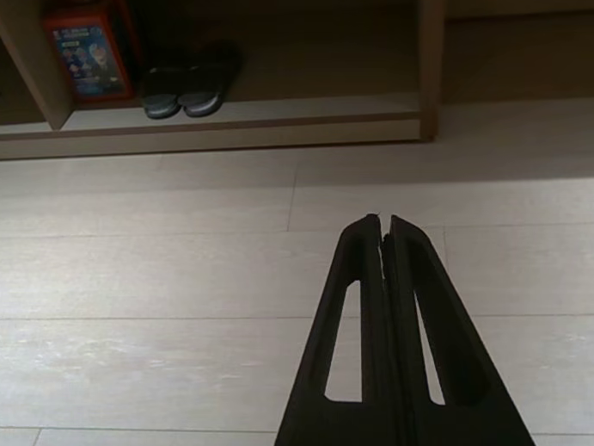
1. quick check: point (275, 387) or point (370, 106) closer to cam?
point (275, 387)
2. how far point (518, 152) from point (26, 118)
approx. 1.075 meters
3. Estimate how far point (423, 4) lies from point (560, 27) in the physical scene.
approx. 0.619 meters
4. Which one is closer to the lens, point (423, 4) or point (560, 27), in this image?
point (423, 4)
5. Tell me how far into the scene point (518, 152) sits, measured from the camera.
approx. 1.112 meters
